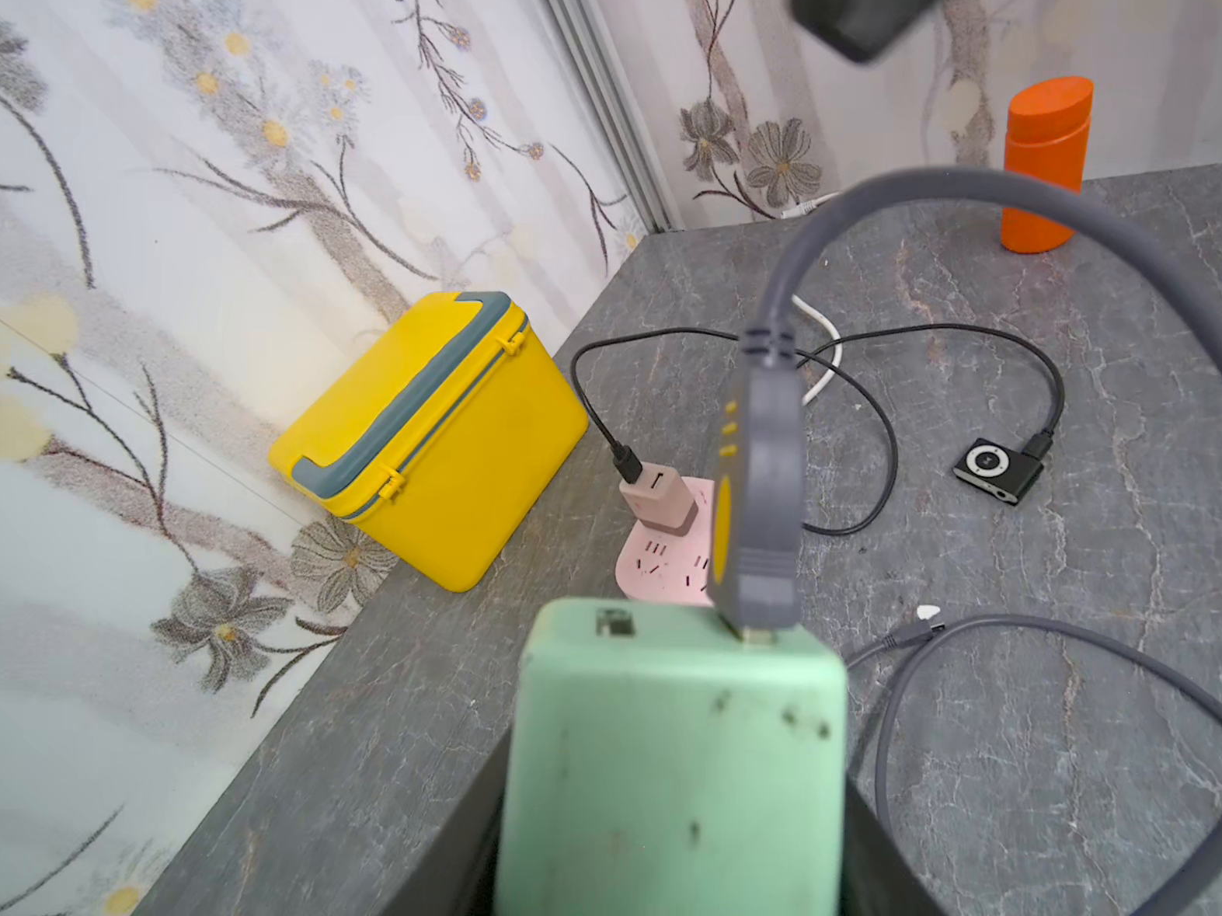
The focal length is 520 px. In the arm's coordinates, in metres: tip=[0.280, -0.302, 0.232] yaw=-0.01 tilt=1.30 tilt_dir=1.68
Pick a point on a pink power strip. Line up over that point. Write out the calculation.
Pink power strip: at (663, 564)
Spot straight below the gripper: (657, 739)
Gap right in the picture: about -0.076 m
Gap up in the picture: about 0.173 m
Picture right, in the arm's axes = (cos(yaw), sin(yaw)) = (cos(-0.01), sin(-0.01)) = (1.000, -0.010)
Picture up, in the arm's axes = (-sin(yaw), cos(yaw)) = (0.010, 1.000)
Move = gap right * picture right + gap up * picture up = -0.076 * (1.000, -0.010) + 0.173 * (0.010, 1.000) = (-0.074, 0.174) m
New position = tip + move = (0.280, -0.302) + (-0.074, 0.174) = (0.206, -0.128) m
Distance to move = sqrt((-0.074)^2 + 0.174^2) = 0.189 m
Lined up already (within 0.02 m)? 0.189 >= 0.02, so no
